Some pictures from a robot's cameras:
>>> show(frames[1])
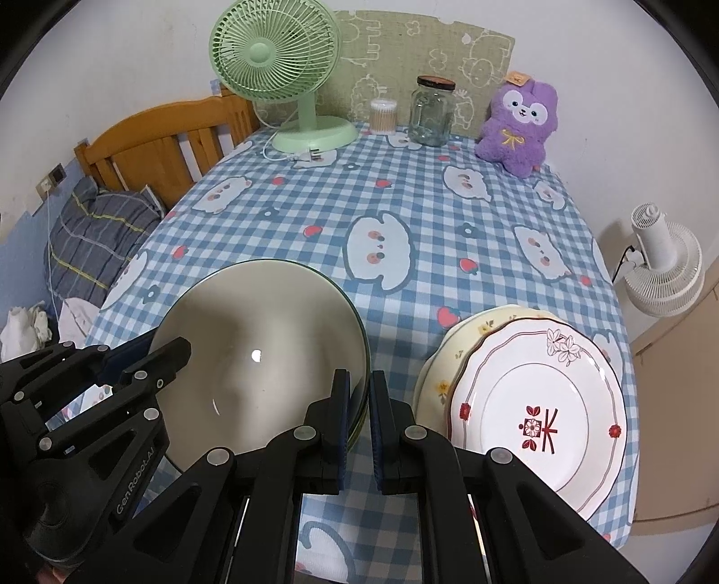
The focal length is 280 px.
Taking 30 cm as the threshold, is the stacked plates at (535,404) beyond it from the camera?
No
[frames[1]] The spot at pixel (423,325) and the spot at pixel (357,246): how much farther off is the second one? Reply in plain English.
The range offset of the spot at pixel (357,246) beyond the spot at pixel (423,325) is 5.2 cm.
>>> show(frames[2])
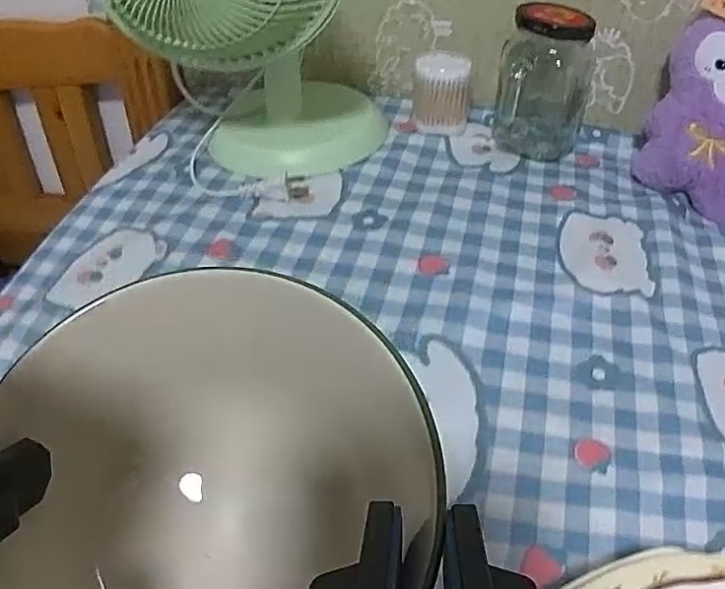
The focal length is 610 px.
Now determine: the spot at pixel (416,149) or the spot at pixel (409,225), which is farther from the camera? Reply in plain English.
Of the spot at pixel (416,149) and the spot at pixel (409,225), the more distant from the viewpoint is the spot at pixel (416,149).
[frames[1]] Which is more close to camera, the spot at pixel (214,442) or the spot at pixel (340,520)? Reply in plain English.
When the spot at pixel (214,442) and the spot at pixel (340,520) are compared by distance to the camera, the closer is the spot at pixel (214,442).
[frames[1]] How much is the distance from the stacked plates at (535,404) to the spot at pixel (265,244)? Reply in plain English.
The distance from the stacked plates at (535,404) to the spot at pixel (265,244) is 32.2 cm.
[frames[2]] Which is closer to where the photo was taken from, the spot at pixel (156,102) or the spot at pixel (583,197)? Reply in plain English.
Depth-wise, of the spot at pixel (156,102) and the spot at pixel (583,197), the nearer is the spot at pixel (583,197).
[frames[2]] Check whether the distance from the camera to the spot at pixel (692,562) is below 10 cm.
No
